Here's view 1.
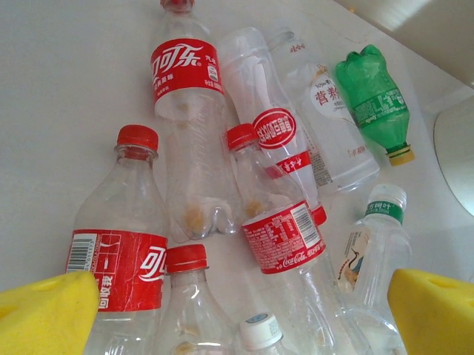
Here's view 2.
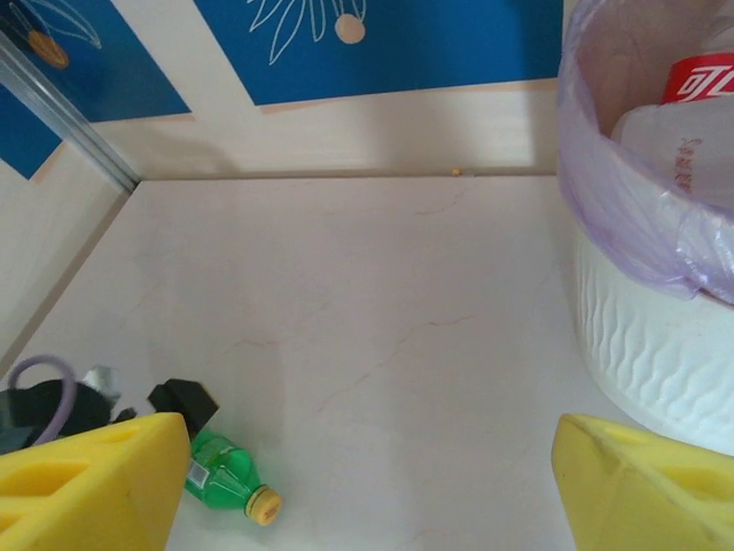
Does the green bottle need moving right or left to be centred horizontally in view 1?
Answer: Left.
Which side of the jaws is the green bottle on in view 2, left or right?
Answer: Left.
